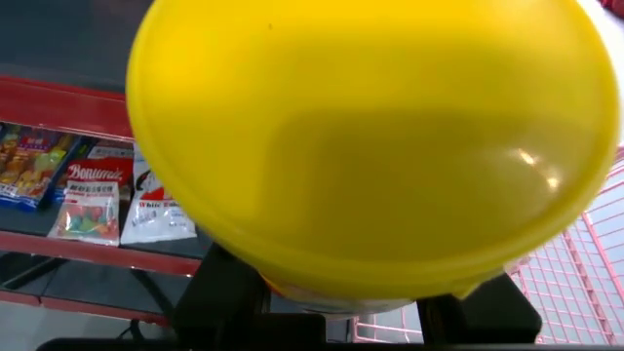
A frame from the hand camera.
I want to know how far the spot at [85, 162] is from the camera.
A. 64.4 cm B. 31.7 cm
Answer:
A
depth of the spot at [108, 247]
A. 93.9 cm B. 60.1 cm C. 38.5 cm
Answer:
B
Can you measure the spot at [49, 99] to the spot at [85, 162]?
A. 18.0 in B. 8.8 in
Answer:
A
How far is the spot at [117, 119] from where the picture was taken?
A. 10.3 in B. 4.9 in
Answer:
A
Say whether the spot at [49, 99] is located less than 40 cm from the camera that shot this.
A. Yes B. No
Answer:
A
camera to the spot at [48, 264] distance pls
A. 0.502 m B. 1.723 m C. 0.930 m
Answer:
C
